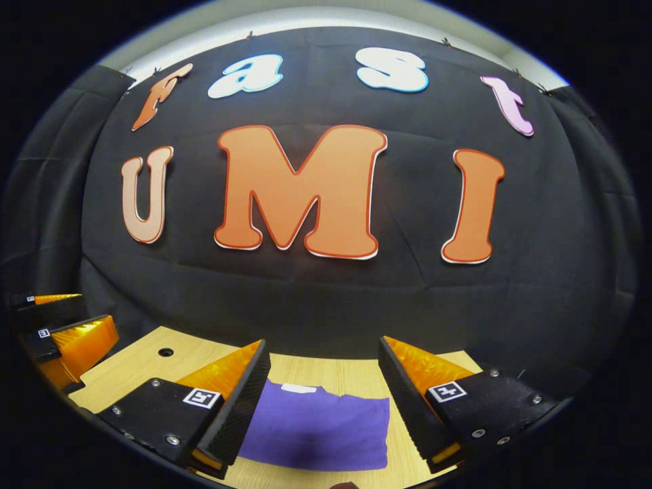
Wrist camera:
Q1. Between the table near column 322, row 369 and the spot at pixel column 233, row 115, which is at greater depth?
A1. The farther one is the table near column 322, row 369.

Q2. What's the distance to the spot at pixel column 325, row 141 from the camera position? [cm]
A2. It's roughly 38.5cm from the lens.

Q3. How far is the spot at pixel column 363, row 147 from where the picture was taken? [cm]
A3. Maybe 38.5cm.

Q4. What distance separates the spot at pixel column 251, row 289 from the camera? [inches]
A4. Approximately 19.8in.

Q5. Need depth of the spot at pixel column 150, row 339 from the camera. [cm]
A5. Roughly 49.8cm.

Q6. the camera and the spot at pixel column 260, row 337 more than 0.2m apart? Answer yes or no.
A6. Yes.

